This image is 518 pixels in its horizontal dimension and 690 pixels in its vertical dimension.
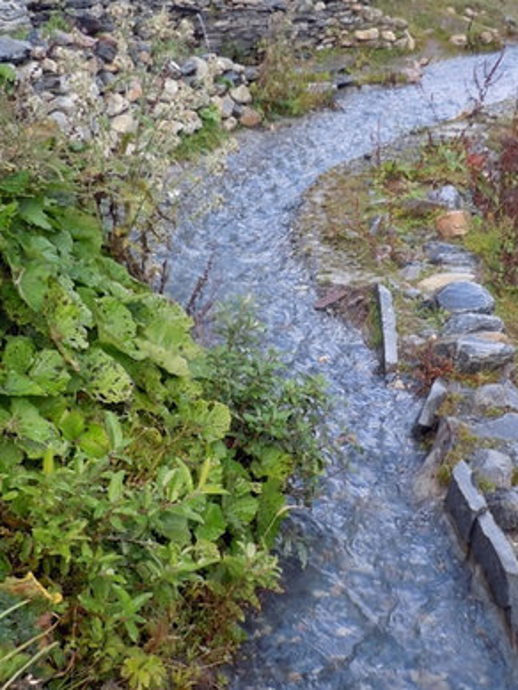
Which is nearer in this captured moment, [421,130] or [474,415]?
[474,415]

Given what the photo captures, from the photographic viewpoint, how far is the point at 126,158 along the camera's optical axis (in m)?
5.40

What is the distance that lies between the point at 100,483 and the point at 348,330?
3.56 m

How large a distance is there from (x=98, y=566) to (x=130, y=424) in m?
0.91

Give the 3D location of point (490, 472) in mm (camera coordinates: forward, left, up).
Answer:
(4737, -1335, -731)

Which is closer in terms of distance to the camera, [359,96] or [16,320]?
[16,320]

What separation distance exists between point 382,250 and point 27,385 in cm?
490

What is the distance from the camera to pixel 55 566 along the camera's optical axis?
3466 millimetres

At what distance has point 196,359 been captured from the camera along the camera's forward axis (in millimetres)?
4660

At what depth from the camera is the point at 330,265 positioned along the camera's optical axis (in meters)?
7.83

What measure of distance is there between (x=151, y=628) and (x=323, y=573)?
134cm

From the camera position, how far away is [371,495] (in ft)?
16.5

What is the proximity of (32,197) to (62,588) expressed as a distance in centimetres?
203

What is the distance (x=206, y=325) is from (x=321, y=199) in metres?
3.65

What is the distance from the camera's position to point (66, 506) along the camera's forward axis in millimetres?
3440

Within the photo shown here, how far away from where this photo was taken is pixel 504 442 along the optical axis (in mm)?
5011

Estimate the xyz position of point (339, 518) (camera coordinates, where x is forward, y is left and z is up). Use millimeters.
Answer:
(4869, -475, -1006)

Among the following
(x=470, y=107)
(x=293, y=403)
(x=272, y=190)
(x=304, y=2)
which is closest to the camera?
(x=293, y=403)

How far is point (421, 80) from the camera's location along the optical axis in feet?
48.7

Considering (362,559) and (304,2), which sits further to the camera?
(304,2)

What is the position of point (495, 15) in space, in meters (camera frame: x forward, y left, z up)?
(19.58, -5.88, 8.19)

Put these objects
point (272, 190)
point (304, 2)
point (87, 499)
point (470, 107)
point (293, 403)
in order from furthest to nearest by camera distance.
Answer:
1. point (304, 2)
2. point (470, 107)
3. point (272, 190)
4. point (293, 403)
5. point (87, 499)

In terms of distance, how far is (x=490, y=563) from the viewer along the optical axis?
4277 mm
